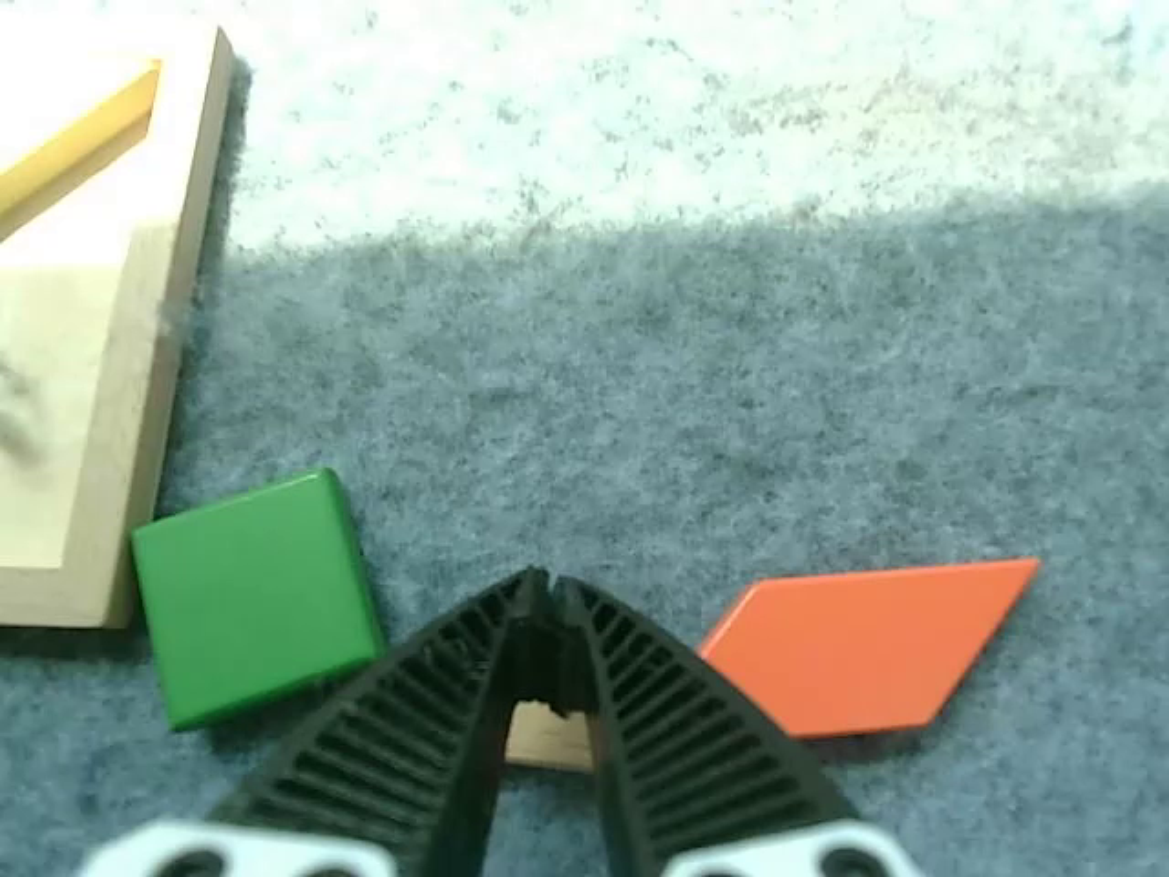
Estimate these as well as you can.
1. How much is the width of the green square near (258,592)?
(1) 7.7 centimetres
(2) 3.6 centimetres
(2)
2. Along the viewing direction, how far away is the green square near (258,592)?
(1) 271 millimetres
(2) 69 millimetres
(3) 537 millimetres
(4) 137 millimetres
(4)
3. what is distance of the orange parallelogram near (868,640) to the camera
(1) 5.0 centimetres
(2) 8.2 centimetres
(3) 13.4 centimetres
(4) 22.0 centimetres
(3)
